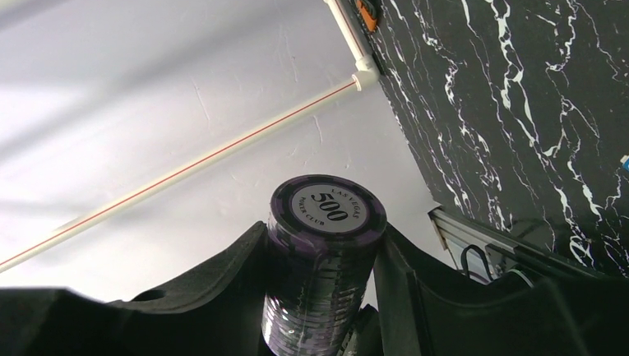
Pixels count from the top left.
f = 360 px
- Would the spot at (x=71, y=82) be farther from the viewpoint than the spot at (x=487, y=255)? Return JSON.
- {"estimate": true}
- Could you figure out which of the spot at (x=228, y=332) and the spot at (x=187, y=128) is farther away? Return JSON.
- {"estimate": "spot at (x=187, y=128)"}
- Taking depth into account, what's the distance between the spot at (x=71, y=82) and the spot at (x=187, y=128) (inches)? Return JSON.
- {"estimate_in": 8.7}
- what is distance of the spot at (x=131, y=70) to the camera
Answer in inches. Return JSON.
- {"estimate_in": 26.5}
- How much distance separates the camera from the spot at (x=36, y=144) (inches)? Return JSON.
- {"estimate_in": 26.6}
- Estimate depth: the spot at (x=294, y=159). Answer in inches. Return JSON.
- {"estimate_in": 28.2}
